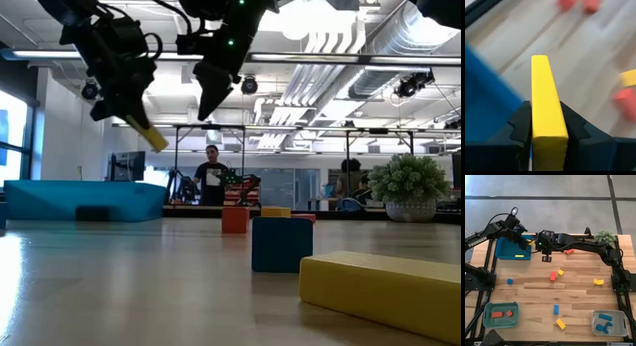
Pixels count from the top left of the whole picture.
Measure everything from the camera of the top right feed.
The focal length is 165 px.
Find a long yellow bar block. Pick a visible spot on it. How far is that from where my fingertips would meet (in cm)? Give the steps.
Where the fingertips would meet: pixel (543, 110), depth ≈ 11.0 cm
Long yellow bar block: pixel (545, 102), depth ≈ 8.6 cm
Ahead = object depth − fingertip depth = 8.6 − 11.0 = -2.4 cm
Right of the fingertips ≈ -0.1 cm
Down from the fingertips ≈ -0.8 cm
Distance = √(ahead² + right² + down²) = √((-2.4)² + (-0.1)² + (-0.8)²) = 2.5 cm
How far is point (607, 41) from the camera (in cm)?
35.5
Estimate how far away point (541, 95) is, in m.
0.092
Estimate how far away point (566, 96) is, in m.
0.305
